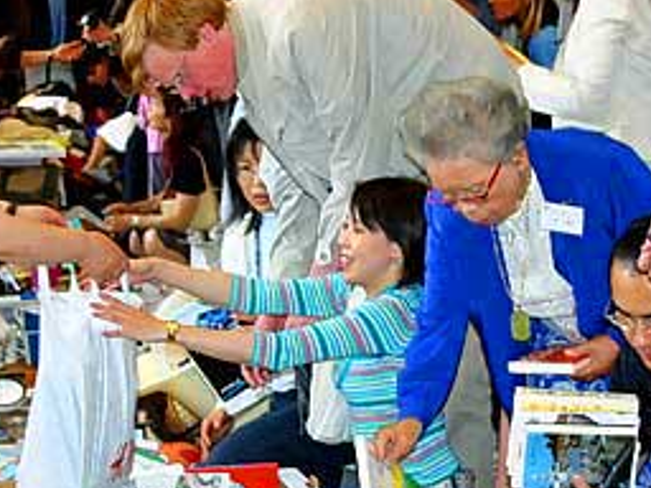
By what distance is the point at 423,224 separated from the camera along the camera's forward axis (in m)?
3.63

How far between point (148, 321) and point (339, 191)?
665mm

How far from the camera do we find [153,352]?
4.85 m

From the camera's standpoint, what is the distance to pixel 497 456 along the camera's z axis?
3635mm

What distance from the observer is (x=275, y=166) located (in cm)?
468

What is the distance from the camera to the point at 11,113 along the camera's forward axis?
10262 mm

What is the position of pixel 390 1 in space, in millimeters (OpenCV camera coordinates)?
(129, -482, 4051)

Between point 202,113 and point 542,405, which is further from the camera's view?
point 202,113

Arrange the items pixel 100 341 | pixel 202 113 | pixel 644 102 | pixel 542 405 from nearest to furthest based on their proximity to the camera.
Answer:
pixel 542 405 → pixel 100 341 → pixel 644 102 → pixel 202 113

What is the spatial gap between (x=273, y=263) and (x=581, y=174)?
1.45 meters

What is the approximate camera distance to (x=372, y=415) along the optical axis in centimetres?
364

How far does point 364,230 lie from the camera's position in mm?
3644

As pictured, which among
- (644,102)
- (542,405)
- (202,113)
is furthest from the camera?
(202,113)

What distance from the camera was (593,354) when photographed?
3261 millimetres

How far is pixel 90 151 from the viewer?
9.88 metres

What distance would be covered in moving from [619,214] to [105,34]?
22.3 ft

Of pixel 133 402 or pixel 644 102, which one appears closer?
pixel 133 402

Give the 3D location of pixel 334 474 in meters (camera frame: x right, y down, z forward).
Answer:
(0.02, 0.47, 4.18)

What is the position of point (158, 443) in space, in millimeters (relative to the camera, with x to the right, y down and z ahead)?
(-376, 450, 4610)

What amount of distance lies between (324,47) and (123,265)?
669 mm

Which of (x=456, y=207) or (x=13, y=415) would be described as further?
(x=13, y=415)

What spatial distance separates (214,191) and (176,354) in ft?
7.46

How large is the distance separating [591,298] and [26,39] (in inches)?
39.8
